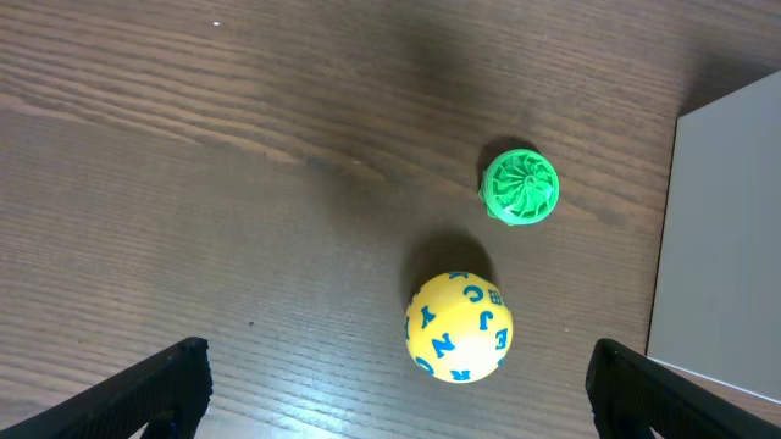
Prompt: Forward distance along the approach axis, fingertips to the green disc toy at pixel (x=519, y=189) in cm?
Response: 17.6

Prompt: What distance separates the yellow ball at pixel (x=459, y=317) from the camera in cm?
Response: 21.9

Prompt: gripper has to go left to reach the yellow ball at pixel (x=459, y=317)? Yes or no?
Response: no

Prompt: How far apart sideways are the gripper tips and the green disc toy at pixel (x=519, y=189), and in what direction in cm?
Response: right 8.4

